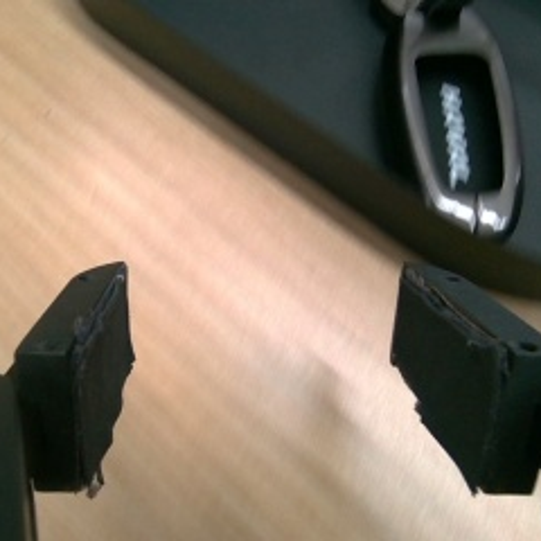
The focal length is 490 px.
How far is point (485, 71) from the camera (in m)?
0.166
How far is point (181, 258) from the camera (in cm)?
16.5
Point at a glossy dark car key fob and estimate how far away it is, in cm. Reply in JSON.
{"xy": [451, 95], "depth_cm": 16.5}
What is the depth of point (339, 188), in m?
0.163
